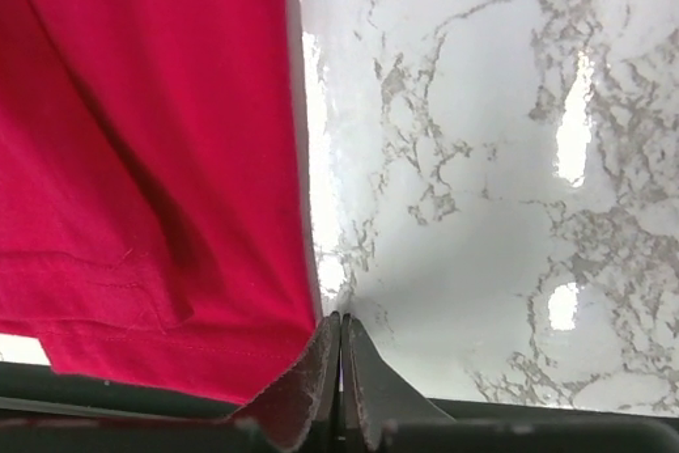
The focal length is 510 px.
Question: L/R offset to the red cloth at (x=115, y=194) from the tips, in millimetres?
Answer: 65 left

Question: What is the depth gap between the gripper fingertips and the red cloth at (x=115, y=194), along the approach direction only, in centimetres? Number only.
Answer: 2.9

